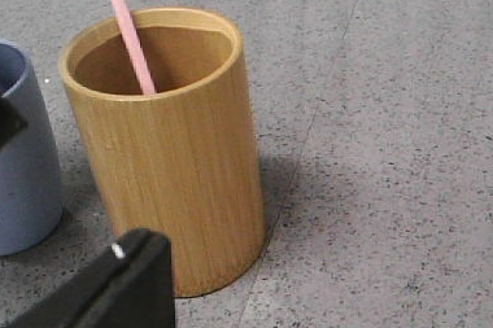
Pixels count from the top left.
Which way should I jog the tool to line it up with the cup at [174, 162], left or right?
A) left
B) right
A) left
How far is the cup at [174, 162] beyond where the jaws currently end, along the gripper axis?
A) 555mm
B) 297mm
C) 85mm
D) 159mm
D) 159mm
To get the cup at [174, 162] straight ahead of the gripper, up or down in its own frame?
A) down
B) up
A) down
